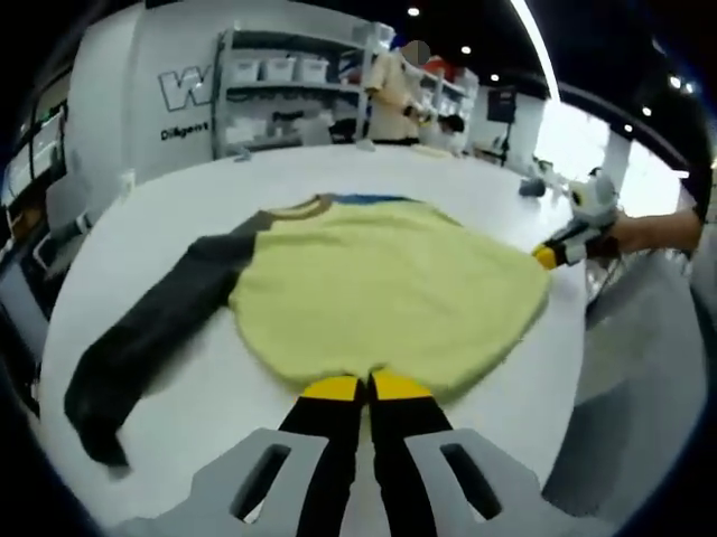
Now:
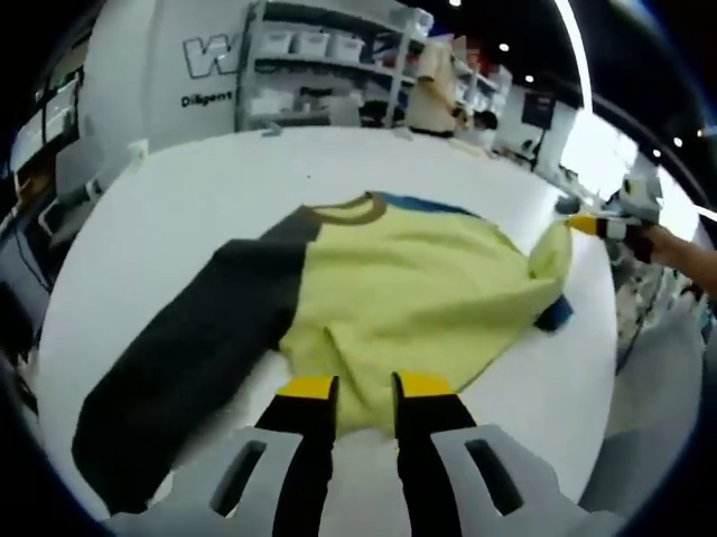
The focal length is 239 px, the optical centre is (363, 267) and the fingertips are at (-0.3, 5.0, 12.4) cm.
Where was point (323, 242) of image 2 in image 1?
[272, 231]
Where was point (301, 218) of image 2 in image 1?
[258, 219]
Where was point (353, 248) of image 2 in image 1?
[298, 234]
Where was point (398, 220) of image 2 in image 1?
[339, 212]
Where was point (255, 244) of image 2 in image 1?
[219, 237]
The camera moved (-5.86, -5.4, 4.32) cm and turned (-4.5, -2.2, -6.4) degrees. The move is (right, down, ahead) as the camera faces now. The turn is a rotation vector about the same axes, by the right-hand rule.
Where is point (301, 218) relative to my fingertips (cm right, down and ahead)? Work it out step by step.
Match in image 1: (258, 219)
Lens distortion: too large to triangulate
Depth ~ 28.6 cm
Right of the camera ~ -7.7 cm
Down from the camera ~ -6.1 cm
From the fingertips = (right, down, depth) - fingertips = (-7.7, -6.1, 28.6) - (-0.3, 5.0, 12.4) = (-7.4, -11.1, 16.2) cm
Between the fingers? no
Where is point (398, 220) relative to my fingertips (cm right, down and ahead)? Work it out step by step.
Match in image 1: (339, 212)
Lens distortion: small
With the camera's turn undone = (339, 212) rotated by (4.5, 2.2, 6.4) degrees = (355, 190)
Disparity in x = 355 - 398 = -43 px
Pixels from centre = 355 - 363 = -8 px
Depth = (focal length * move right - pixels from centre * move ahead) / disparity = (239 * (-5.86) - (-8) * 4.32) / (-43) = (-1400.54 - (-34.56)) / (-43) = -1365.98 / (-43) = 31.8 cm
Right of the camera = (x - centre x) * depth / focal length = (398 - 363) * 31.8 / 239 = 4.7 cm
Down from the camera = (y - centre y) * depth / focal length = (220 - 267) * 31.8 / 239 = -6.3 cm
From the fingertips = (right, down, depth) - fingertips = (4.7, -6.3, 31.8) - (-0.3, 5.0, 12.4) = (5.0, -11.3, 19.4) cm
Between the fingers? no
